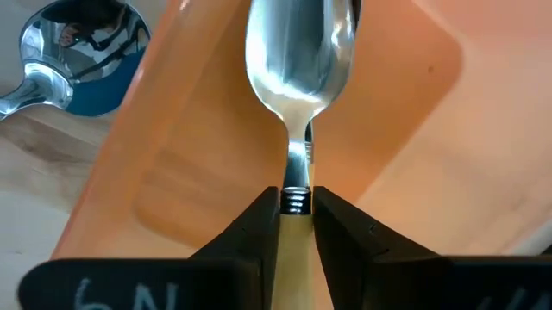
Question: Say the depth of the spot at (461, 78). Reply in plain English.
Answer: The camera is separated from the spot at (461, 78) by 0.138 metres.

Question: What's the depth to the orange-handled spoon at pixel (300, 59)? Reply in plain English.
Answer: Looking through the camera, the orange-handled spoon at pixel (300, 59) is about 0.098 metres away.

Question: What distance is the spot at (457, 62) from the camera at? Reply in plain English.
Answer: The spot at (457, 62) is at a depth of 0.134 metres.

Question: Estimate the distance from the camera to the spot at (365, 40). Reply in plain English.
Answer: The camera sees the spot at (365, 40) at a depth of 0.126 metres.

